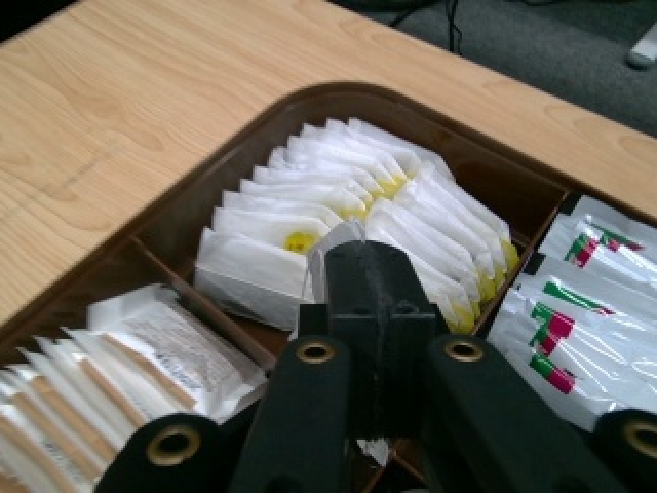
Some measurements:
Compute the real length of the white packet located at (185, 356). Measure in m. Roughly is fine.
around 0.06 metres

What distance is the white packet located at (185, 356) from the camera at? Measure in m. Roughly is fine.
around 0.16 metres

